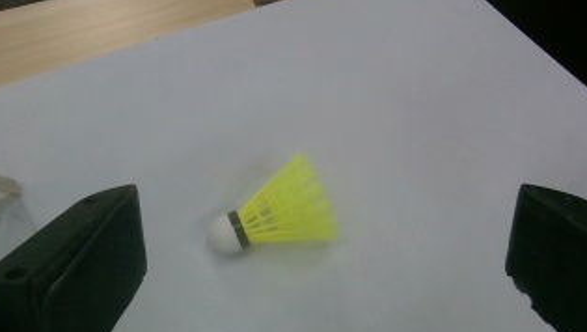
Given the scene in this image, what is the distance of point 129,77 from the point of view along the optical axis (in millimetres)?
331

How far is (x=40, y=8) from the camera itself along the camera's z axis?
1.217 feet

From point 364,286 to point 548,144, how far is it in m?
0.263

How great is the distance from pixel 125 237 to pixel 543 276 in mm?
86

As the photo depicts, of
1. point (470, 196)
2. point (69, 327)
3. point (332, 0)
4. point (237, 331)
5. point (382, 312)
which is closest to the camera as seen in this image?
point (69, 327)

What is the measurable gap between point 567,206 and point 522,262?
0.051ft

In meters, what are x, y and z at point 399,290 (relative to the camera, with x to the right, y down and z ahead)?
(0.077, 0.091, 0.295)

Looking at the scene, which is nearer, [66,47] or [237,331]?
[237,331]

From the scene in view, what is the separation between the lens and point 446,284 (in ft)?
1.005

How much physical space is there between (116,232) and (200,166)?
0.232 metres

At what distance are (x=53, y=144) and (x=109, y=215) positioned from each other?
0.830ft

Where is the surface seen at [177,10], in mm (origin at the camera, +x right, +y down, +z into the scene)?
(-118, -159, 414)

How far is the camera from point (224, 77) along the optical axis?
0.355 meters

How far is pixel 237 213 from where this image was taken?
266 mm

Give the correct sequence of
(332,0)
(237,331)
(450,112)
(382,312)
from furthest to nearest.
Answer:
(332,0) > (450,112) > (382,312) > (237,331)

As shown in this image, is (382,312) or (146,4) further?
(146,4)

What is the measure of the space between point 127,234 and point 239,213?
0.605 ft

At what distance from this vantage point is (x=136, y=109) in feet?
1.044

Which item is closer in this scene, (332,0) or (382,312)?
(382,312)

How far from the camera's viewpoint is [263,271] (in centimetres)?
27.8

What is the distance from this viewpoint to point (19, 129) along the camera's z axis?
0.286 meters

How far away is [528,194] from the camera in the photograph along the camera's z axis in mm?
87

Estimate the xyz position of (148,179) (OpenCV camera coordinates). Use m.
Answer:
(-0.106, 0.010, 0.291)
